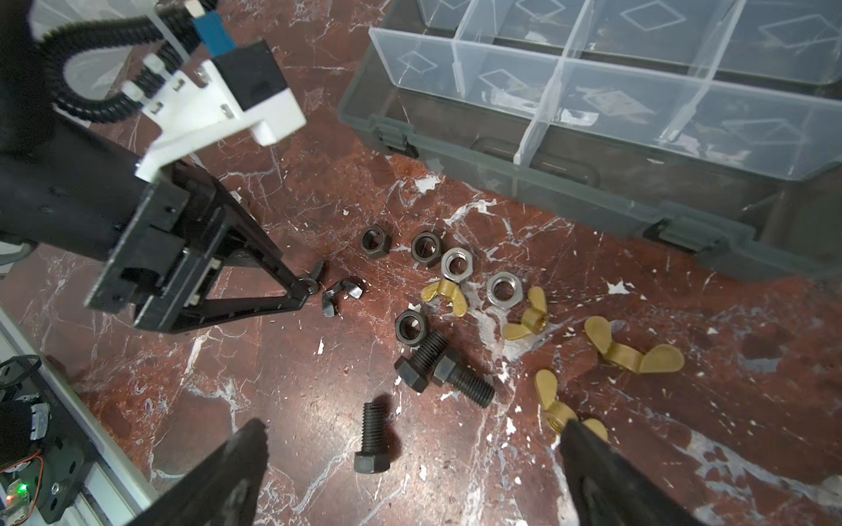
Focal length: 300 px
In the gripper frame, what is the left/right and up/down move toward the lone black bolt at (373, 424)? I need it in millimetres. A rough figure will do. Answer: 23 millimetres to the left; 100 millimetres down
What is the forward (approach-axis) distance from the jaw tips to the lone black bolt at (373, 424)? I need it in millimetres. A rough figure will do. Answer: ~79 millimetres
